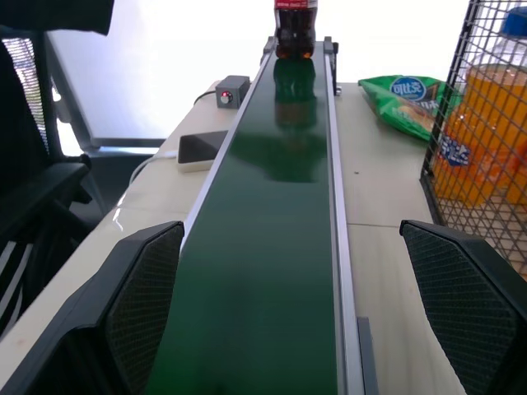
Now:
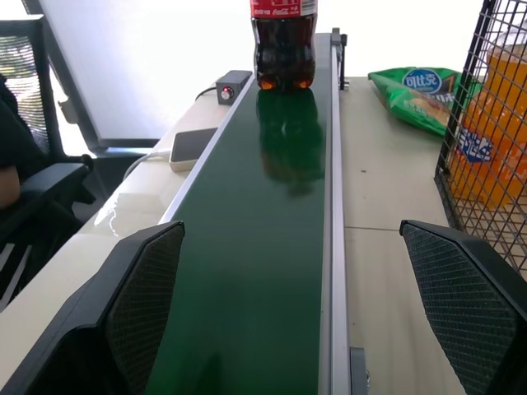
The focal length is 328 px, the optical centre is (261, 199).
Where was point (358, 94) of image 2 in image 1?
[349, 99]
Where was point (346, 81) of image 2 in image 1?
[338, 88]
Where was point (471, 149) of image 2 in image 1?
[452, 154]
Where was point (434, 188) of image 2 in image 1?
[420, 189]
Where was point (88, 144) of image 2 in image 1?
[80, 143]
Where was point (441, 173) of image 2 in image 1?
[426, 175]
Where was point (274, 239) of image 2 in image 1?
[288, 232]
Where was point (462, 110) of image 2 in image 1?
[444, 119]
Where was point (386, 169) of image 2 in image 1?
[377, 170]
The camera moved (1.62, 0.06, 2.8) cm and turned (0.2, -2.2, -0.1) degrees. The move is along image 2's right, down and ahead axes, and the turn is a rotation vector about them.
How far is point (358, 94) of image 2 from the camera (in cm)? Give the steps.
Same point in image 1: (349, 99)
Lens distortion: small
Without the rotation = (349, 99) rotated by (-0.2, 2.2, 0.1) degrees = (363, 99)
Shift in x = 363 - 358 = 5 px, too small to triangulate
Depth: about 50.2 cm
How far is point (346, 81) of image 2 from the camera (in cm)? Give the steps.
Same point in image 1: (338, 88)
Lens distortion: small
Without the rotation = (338, 88) rotated by (-0.2, 2.2, 0.1) degrees = (352, 88)
Shift in y = 88 - 81 = 7 px, too small to triangulate
Depth: about 54.0 cm
